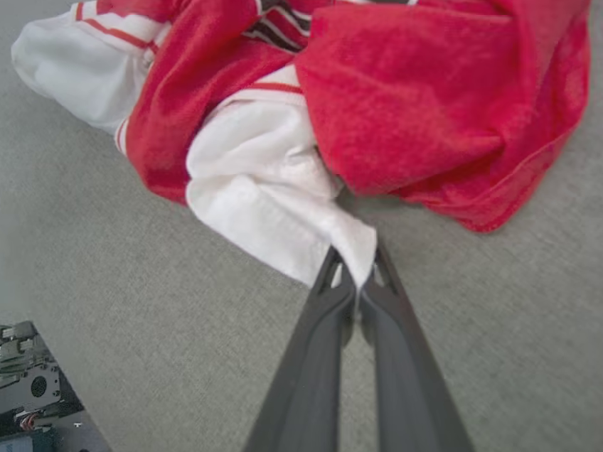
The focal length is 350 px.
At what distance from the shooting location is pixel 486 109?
0.421ft

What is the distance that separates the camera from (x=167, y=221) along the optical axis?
8.28 inches

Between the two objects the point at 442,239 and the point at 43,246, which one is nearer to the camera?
the point at 442,239

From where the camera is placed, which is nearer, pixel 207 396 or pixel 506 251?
pixel 506 251

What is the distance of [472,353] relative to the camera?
13.8cm

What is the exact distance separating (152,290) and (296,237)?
12.2cm

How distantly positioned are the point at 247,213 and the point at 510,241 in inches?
4.41

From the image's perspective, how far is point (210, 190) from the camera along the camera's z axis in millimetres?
132

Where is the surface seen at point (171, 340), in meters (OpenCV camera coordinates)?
(-0.068, 0.061, 0.196)

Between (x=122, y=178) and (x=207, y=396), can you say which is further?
(x=122, y=178)

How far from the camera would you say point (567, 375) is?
124mm

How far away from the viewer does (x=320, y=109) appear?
0.122 m

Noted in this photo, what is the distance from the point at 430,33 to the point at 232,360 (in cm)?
17.0

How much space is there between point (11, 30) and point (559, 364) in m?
0.458

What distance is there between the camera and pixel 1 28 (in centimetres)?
32.5

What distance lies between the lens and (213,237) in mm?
197

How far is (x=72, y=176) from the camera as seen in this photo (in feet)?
0.817

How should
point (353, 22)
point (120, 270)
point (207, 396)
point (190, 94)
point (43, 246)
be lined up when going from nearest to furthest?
point (353, 22) < point (190, 94) < point (207, 396) < point (120, 270) < point (43, 246)

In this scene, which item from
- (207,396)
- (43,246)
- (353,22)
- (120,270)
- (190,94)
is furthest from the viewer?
(43,246)

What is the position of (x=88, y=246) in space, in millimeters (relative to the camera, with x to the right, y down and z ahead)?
(-130, 13, 232)

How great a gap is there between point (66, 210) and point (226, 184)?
17.0 centimetres

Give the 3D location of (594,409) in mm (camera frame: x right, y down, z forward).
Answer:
(114, 72, 118)

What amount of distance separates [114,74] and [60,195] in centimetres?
10.8
